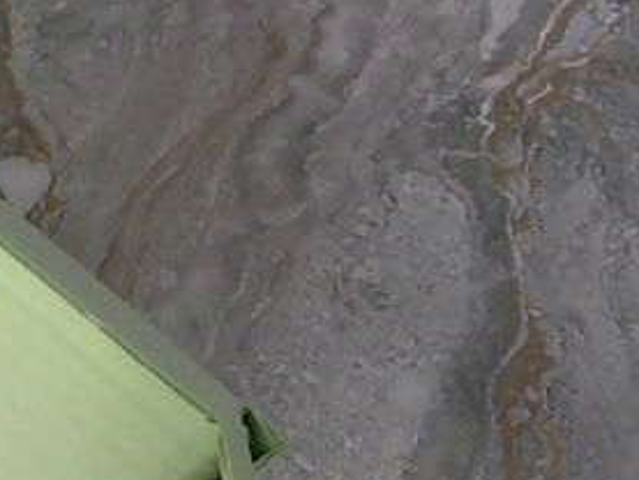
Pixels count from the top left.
Tell me the distance from the viewpoint to the spot at (487, 393). A rough figure will do. Don't use digits.
Answer:
ten inches
What depth would a depth sensor at the camera report for the spot at (51, 465)? A rough figure will do. Don't use digits.
Answer:
five inches
Give the depth of the spot at (259, 296) relative to the camera. A rough figure will do. Don't use digits.
Answer:
ten inches
What depth would a depth sensor at the camera report for the spot at (118, 116)? A rough figure will do. Don't use digits.
Answer:
eleven inches
From the camera's point of view, how much farther is the spot at (434, 204) than the spot at (132, 423)? A rough figure will do. Don't use digits.
Answer:
six inches
How far away does the spot at (499, 324) sit from the point where this was shot? A rough figure will do. Don't use digits.
Answer:
ten inches
Please give distance of the spot at (118, 116) from the spot at (499, 324). A rough figure will do. Don't use digits.
Answer:
five inches
Roughly how far is the spot at (487, 393) from the spot at (434, 204) in the actual scene? A rough figure will do. Don't use digits.
Answer:
two inches
